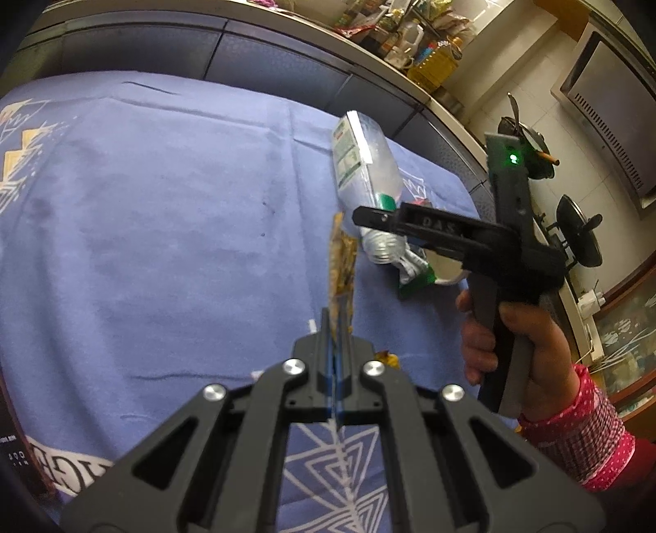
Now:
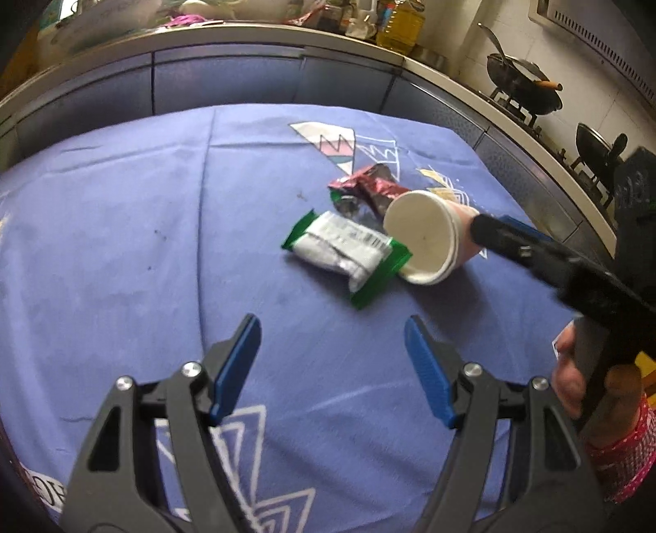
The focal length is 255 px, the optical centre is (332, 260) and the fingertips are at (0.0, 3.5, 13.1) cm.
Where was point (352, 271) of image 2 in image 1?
[407, 268]
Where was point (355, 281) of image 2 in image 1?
[407, 276]
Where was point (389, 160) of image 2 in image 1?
[420, 195]
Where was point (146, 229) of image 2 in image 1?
[253, 198]
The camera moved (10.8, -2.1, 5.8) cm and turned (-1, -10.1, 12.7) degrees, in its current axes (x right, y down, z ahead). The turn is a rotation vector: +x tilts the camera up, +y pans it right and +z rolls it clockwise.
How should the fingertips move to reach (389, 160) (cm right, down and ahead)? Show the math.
In image 1: (420, 195)
Lens distortion: small
Corrected for the turn = (420, 195) rotated by (1, 10.1, -12.7) degrees = (455, 161)
Disparity in x = 455 - 389 = 66 px
Pixels from centre = 455 - 332 = 123 px
Depth = (focal length · move right - pixels from centre · move ahead) / disparity = (255 · 10.8 - 123 · 5.8) / 66 = (2754 - 713.4) / 66 = 2040.6 / 66 = 30.9 cm
Right of the camera ≈ 7.5 cm
Down from the camera ≈ -13.2 cm
From the fingertips = (right, down, depth) - fingertips = (7.5, -13.2, 30.9) - (0.0, 3.5, 13.1) = (7.5, -16.7, 17.8) cm
Would the fingertips close on that exact spot? no
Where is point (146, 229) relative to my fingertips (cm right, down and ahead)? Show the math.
In image 1: (253, 198)
Lens distortion: too large to triangulate
Depth by eye ≈ 16.5 cm
Right of the camera ≈ -15.1 cm
Down from the camera ≈ -2.5 cm
From the fingertips = (right, down, depth) - fingertips = (-15.1, -2.5, 16.5) - (0.0, 3.5, 13.1) = (-15.1, -6.0, 3.4) cm
Would the fingertips close on that exact spot? no
